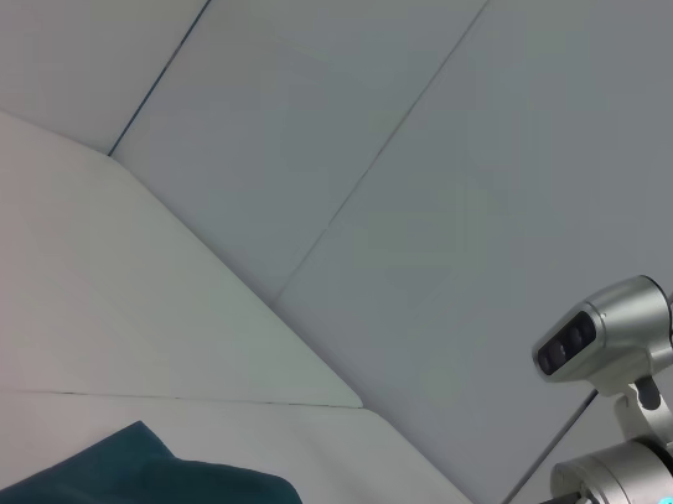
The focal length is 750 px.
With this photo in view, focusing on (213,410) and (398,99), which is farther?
(398,99)

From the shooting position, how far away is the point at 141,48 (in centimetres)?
107.7

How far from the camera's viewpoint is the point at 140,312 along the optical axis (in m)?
0.685

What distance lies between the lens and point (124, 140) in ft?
3.760

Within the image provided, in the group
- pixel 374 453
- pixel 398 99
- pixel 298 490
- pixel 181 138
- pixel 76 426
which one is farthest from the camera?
pixel 181 138

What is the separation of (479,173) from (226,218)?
363mm

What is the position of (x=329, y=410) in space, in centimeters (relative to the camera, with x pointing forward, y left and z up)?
(78.4, 0.8, -16.5)

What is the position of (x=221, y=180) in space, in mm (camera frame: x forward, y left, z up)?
(1061, 162, 102)

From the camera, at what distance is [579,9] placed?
85.1 cm

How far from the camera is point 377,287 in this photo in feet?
3.026

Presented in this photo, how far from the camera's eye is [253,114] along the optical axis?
104.8 centimetres

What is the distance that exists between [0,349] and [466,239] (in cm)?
54.3

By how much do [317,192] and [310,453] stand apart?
415 millimetres

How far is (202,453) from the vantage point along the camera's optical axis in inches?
20.95

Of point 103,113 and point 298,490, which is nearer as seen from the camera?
point 298,490

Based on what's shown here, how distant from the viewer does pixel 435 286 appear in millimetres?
886

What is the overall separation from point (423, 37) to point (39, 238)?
0.520 metres
